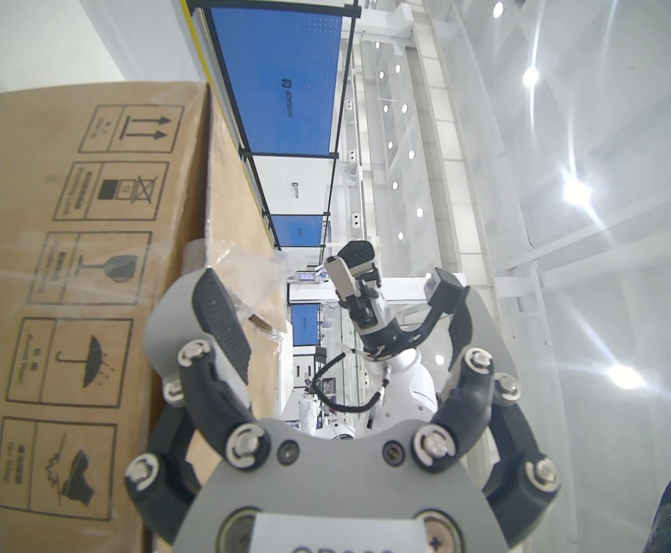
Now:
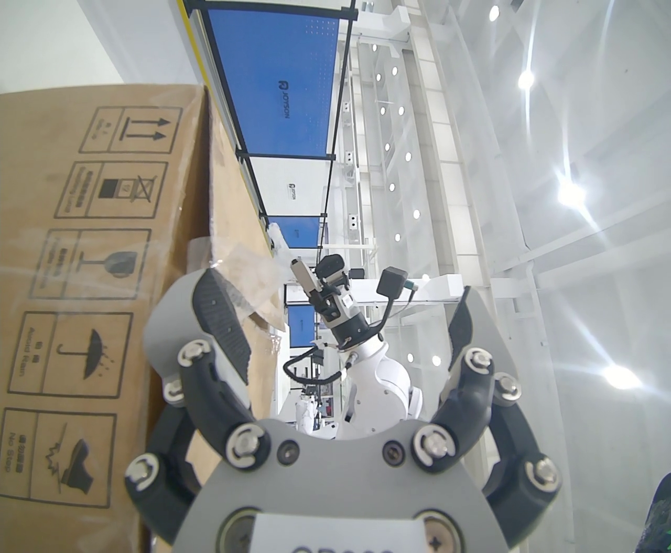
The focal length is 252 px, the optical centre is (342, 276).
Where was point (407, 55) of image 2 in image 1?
[410, 52]
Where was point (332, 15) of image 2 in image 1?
[335, 13]
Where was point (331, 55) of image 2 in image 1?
[334, 52]
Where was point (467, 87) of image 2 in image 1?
[471, 84]
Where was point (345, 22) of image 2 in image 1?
[348, 19]
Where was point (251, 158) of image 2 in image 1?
[254, 157]
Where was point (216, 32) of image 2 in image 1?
[218, 30]
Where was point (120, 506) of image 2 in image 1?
[121, 519]
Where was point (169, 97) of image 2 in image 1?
[170, 95]
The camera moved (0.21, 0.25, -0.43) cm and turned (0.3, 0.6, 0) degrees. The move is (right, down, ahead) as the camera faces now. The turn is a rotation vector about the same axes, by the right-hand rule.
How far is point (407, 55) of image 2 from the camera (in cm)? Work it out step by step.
Same point in image 1: (410, 52)
Lens distortion: too large to triangulate
Estimated depth ≈ 601.6 cm
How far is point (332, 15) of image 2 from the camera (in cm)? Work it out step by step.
Same point in image 1: (335, 13)
Lens distortion: too large to triangulate
Estimated depth ≈ 164.9 cm
